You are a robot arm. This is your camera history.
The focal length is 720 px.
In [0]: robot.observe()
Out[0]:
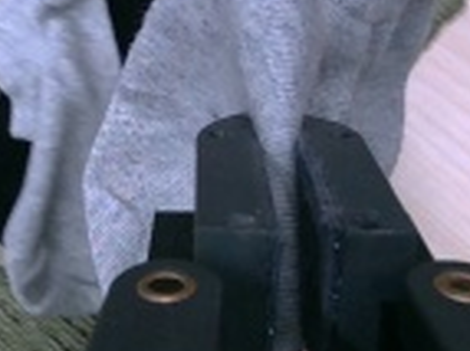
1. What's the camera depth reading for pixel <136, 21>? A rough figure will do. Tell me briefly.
Estimated at 12 inches.
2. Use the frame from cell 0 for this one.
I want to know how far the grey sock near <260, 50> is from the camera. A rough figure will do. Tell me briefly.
About 4 inches from the camera.
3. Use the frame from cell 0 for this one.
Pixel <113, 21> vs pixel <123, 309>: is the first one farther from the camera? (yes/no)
Yes.
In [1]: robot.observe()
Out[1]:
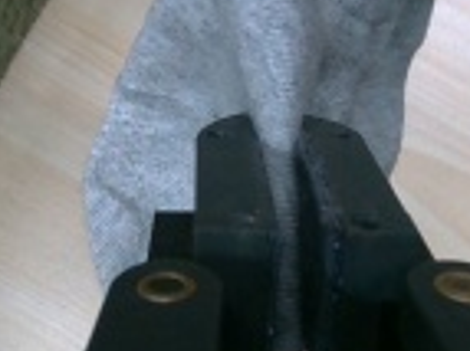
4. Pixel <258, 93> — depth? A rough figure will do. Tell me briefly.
Roughly 4 inches from the viewpoint.
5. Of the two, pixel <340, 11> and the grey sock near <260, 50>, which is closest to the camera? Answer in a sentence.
It looks like the grey sock near <260, 50> is nearer.
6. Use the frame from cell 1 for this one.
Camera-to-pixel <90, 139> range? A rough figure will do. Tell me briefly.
Somewhere near 10 inches.
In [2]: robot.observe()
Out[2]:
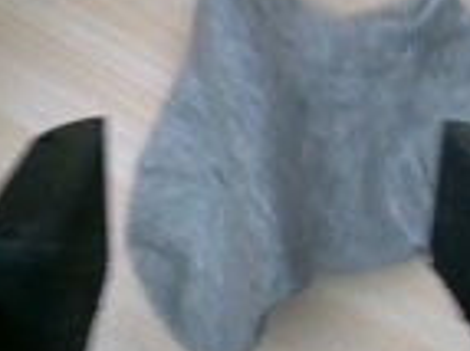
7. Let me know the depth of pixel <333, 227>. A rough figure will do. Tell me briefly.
8 inches.
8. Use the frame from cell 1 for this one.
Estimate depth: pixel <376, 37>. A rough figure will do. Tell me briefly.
6 inches.
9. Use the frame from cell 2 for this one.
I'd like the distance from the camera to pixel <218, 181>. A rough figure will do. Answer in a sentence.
Its depth is about 8 inches.
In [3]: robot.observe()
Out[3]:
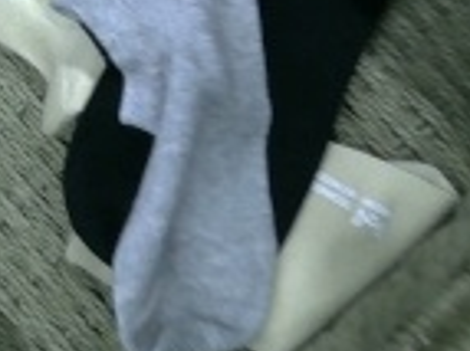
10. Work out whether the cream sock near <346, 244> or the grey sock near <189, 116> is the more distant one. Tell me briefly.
Probably the cream sock.
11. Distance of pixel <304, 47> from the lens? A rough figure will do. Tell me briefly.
Around 10 inches.
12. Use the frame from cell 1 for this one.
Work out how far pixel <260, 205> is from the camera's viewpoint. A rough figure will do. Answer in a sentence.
The camera is 3 inches from pixel <260, 205>.
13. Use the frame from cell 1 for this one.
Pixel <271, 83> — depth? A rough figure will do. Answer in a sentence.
Pixel <271, 83> sits about 4 inches away.
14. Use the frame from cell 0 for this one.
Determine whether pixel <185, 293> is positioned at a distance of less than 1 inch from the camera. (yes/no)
No.
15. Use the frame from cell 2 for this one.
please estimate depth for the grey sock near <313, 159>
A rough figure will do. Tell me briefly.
8 inches or so.
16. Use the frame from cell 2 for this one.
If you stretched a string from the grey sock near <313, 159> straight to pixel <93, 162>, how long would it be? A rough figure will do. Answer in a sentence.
It comes to 5 inches.
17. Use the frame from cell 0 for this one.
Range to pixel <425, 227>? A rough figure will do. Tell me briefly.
13 inches, roughly.
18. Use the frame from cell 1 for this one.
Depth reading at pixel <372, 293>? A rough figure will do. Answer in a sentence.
That's 3 inches.
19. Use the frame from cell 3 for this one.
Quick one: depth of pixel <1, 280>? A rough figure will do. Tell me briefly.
Roughly 10 inches from the viewpoint.
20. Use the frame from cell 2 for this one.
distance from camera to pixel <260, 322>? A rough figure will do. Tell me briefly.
Roughly 8 inches.
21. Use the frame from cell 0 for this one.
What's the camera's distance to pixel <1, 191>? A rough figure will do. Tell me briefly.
Close to 11 inches.
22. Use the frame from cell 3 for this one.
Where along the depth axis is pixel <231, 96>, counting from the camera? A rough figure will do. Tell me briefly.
9 inches.
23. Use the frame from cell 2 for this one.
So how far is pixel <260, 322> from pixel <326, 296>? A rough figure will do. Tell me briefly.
Around 1 inch.
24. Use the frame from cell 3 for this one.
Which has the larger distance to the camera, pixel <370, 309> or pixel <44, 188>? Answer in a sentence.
Pixel <44, 188> is farther.
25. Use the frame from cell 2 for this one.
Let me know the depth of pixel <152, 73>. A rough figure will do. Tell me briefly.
Looks like 8 inches.
